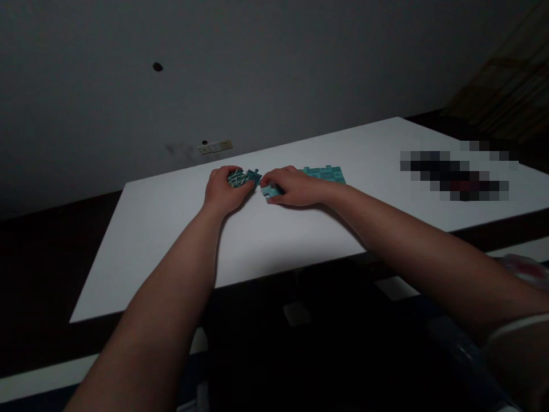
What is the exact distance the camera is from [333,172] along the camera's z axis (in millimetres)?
429

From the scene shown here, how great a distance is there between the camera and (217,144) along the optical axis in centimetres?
123.2

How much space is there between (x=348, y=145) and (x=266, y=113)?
3.127 feet

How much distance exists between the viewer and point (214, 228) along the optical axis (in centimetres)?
31.2

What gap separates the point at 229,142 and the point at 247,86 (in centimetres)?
42.9

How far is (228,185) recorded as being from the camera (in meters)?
0.353

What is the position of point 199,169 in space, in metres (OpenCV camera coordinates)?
(-0.234, -0.152, 0.525)

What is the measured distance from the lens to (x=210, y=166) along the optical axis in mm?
519

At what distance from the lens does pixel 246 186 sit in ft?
1.241

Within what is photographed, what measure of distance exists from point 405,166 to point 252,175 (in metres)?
0.349

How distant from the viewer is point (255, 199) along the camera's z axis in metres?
0.401

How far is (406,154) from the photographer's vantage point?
43.0 centimetres

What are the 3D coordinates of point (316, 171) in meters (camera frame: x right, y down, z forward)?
(0.100, -0.111, 0.440)

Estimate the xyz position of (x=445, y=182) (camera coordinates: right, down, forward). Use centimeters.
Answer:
(34.0, -6.3, 39.1)

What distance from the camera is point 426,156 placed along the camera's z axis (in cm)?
40.8
